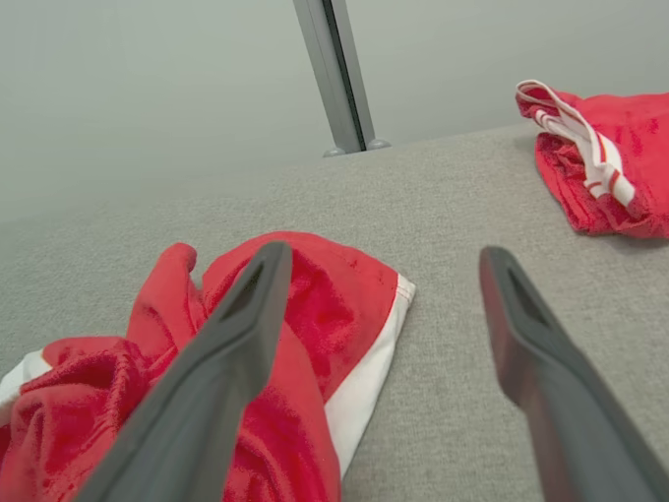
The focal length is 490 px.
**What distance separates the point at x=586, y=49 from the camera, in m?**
0.590 m

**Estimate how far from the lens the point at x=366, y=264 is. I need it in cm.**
25.0 cm

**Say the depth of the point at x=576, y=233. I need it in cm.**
26.5 cm

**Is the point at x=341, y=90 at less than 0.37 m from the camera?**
nope

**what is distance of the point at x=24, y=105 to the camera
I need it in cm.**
76.8 cm

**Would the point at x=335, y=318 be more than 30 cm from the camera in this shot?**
nope

